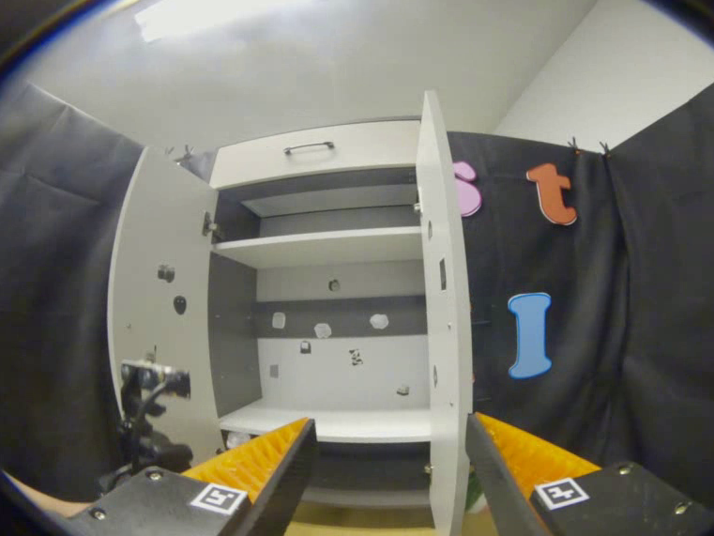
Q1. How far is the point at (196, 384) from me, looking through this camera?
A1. Looks like 48.8 cm.

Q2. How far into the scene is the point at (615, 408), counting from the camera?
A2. It's 69.0 cm away.

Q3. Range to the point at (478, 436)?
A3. The depth is 11.2 cm.

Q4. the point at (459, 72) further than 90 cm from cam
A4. Yes.

